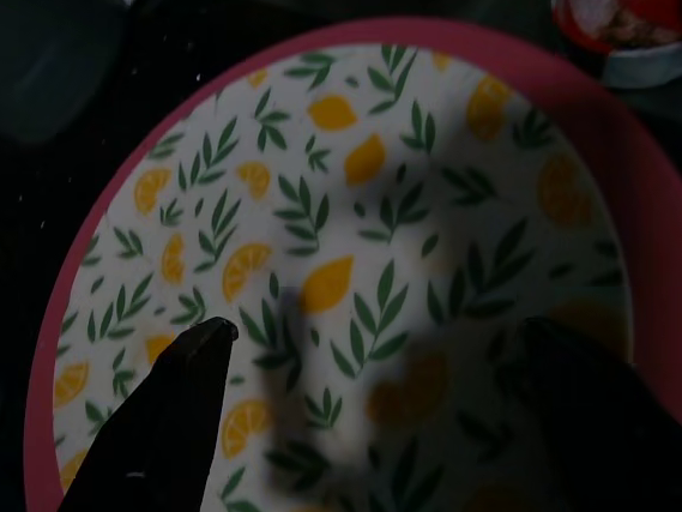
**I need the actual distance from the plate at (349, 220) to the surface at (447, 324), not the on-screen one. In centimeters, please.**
Just about 4.5 cm.

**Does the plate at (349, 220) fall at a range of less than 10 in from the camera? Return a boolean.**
true

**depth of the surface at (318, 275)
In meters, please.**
Looks like 0.145 m.

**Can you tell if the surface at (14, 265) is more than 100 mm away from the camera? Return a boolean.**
true

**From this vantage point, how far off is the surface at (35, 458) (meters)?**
0.157 m, roughly.

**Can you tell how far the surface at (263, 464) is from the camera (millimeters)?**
Close to 129 mm.

